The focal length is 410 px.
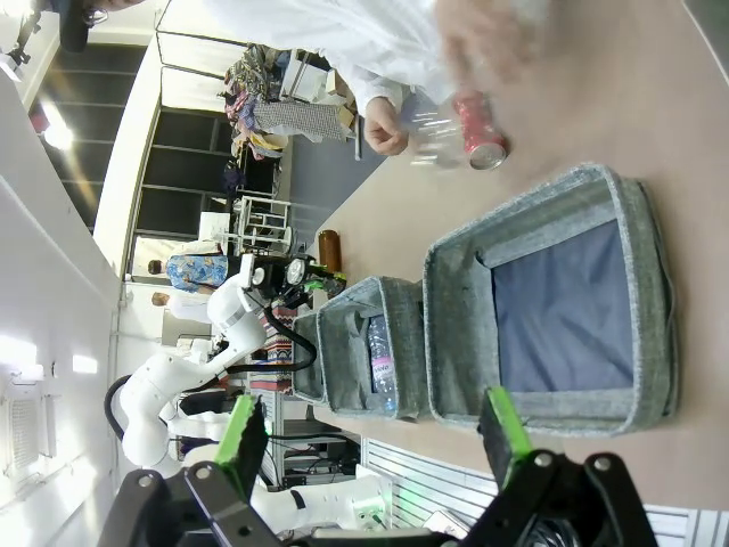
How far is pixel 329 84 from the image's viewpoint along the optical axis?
2.600 metres

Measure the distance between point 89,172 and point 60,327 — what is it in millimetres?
2419

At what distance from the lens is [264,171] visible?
18.128 ft

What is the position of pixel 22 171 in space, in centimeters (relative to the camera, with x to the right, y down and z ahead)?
(-235.6, -75.4, 205.7)

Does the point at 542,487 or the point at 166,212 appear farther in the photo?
the point at 166,212

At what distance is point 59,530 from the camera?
7.526 feet

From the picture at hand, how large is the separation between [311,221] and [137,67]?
3579 mm

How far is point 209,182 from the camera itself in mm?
5834

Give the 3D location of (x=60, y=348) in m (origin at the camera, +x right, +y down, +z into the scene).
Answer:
(-2.758, 0.607, 2.994)

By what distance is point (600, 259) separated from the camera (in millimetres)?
366

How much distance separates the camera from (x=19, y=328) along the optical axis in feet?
7.223

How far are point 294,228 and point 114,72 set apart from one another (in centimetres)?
352.7

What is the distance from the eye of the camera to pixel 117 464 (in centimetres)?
448.3

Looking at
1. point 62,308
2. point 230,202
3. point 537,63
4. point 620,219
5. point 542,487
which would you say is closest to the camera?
point 542,487

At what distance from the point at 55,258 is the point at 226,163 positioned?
3.528 meters

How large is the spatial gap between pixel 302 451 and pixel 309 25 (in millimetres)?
2544

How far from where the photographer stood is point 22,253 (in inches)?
87.75

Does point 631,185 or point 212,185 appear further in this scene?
point 212,185

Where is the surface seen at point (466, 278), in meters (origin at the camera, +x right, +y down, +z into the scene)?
(0.136, -0.003, 0.542)

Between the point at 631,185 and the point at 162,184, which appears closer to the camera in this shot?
the point at 631,185

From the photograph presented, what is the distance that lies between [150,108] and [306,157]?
8.510 ft

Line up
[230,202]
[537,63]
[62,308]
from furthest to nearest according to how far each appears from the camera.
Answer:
1. [230,202]
2. [62,308]
3. [537,63]

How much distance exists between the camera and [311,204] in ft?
14.320
